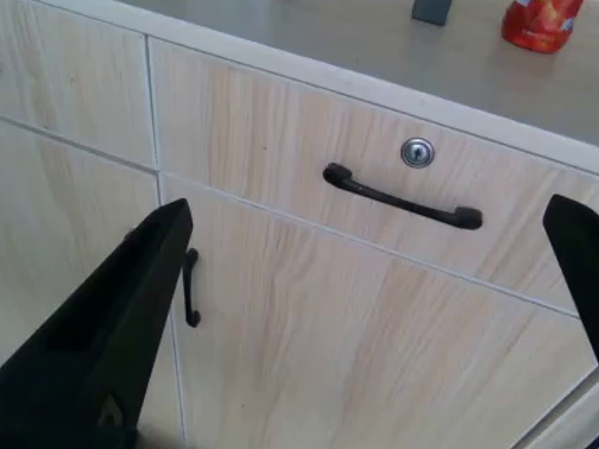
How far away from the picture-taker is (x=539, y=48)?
385 mm

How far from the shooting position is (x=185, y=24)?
0.317 metres

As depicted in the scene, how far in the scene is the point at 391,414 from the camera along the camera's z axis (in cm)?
56.3

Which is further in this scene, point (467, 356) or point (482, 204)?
point (467, 356)

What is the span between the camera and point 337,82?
306 mm

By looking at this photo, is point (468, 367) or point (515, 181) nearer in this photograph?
point (515, 181)

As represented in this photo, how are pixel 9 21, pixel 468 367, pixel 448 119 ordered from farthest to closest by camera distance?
1. pixel 468 367
2. pixel 9 21
3. pixel 448 119

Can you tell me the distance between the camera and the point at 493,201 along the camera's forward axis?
32.5 centimetres

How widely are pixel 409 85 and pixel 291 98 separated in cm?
8.4

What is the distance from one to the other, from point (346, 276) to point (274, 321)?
122 millimetres

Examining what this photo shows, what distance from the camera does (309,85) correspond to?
12.41 inches

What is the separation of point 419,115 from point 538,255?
15.3 centimetres

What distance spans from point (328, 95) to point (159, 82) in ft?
0.440

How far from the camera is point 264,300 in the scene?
484 millimetres

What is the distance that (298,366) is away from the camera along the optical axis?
548mm

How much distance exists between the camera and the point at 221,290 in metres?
0.497

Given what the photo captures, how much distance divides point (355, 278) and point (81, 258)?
0.334 meters

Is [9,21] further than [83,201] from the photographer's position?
No

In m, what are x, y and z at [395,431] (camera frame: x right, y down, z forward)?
(0.128, 0.275, 0.587)

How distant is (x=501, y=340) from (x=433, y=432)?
0.692 feet

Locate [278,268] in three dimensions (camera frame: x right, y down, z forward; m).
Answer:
(-0.019, 0.043, 0.445)

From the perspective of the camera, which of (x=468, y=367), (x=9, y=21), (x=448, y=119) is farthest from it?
(x=468, y=367)

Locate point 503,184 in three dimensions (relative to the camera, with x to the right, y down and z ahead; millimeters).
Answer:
(147, -29, 315)
